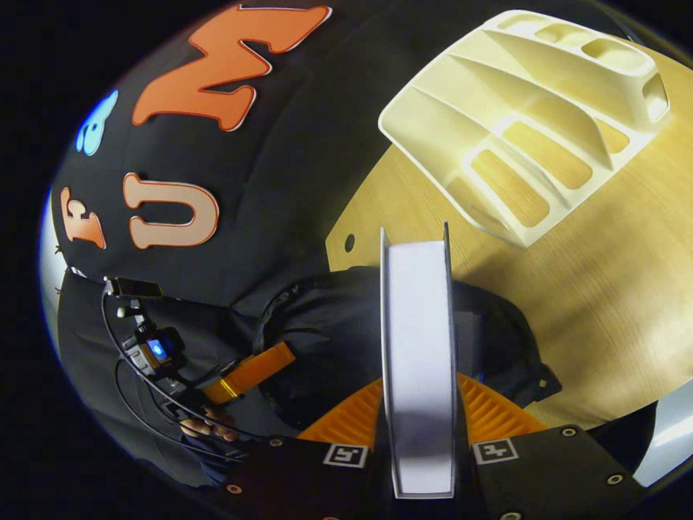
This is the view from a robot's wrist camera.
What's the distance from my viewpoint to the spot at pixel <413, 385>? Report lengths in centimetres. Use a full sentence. The spot at pixel <413, 385> has a depth from the camera of 10.9 cm.
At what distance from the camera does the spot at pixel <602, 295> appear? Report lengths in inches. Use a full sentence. The distance between the lens and the spot at pixel <602, 295> is 6.5 in.
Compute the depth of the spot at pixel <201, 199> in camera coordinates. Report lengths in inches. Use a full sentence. The spot at pixel <201, 199> appears at a camera distance of 22.1 in.
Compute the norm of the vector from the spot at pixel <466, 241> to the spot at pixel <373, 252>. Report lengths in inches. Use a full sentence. As the crow flies, the spot at pixel <466, 241> to the spot at pixel <373, 252> is 10.7 in.
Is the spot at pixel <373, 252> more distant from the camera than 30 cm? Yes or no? yes
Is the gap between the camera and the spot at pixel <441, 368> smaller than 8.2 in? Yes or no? yes
